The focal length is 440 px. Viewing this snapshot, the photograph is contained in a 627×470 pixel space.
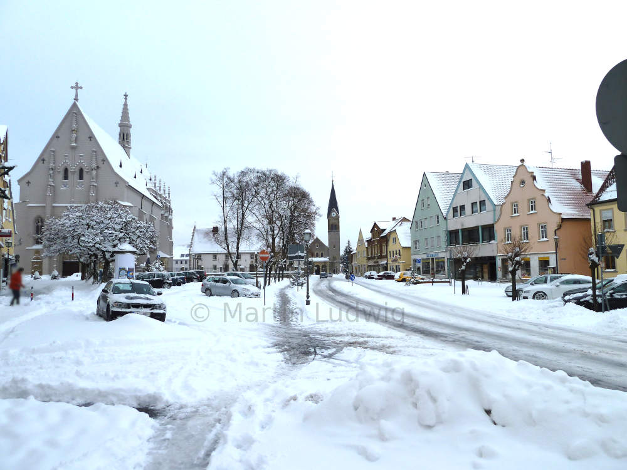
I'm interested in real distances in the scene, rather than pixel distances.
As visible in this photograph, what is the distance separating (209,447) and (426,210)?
6086 cm

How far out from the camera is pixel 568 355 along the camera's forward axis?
10195mm

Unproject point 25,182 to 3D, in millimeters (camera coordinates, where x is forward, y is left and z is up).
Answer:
(5297, 3471, 631)

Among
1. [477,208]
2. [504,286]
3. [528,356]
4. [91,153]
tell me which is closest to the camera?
[91,153]

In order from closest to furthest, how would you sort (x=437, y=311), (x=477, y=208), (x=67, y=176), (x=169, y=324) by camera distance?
(x=67, y=176) < (x=169, y=324) < (x=437, y=311) < (x=477, y=208)

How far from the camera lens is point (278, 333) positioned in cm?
1410

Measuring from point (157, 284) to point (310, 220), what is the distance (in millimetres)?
19452

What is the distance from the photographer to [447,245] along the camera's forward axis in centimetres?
5650

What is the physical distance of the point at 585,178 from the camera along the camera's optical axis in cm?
4362

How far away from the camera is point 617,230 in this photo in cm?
3206

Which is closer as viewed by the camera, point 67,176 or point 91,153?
point 67,176

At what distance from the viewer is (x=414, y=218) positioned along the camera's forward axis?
220ft

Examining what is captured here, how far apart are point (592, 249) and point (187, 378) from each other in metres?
16.5

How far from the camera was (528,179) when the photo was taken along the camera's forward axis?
42.8m

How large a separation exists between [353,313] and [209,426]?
14246 millimetres

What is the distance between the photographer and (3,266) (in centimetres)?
235

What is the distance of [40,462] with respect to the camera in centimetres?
409

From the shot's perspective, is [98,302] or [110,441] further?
[98,302]

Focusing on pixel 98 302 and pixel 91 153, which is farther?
pixel 98 302

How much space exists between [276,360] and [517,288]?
20.5 meters

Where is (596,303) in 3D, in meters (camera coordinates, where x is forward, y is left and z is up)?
(17.28, -11.13, -2.70)

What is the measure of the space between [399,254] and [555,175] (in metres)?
36.8

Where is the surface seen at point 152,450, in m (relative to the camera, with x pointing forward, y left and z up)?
(5.02, 1.84, -2.47)
